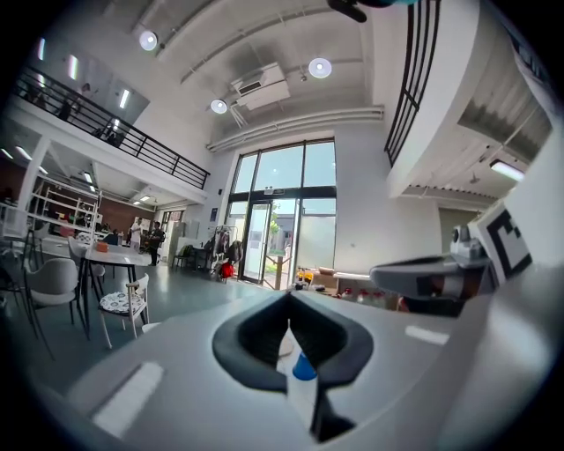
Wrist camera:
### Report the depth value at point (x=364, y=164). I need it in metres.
In camera coordinates, point (x=364, y=164) has a depth of 2.875 m.

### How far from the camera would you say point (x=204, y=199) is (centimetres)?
The camera is separated from point (x=204, y=199) by 451.5 cm.

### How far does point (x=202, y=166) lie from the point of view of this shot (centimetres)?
The depth of point (x=202, y=166) is 454.1 cm.

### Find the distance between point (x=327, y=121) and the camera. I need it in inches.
From the viewpoint of this photo, point (x=327, y=121) is 131.0 in away.

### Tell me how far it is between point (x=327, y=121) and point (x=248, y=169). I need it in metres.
The distance separating point (x=327, y=121) and point (x=248, y=169) is roughly 3.148 m.

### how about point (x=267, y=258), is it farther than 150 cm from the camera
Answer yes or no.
yes

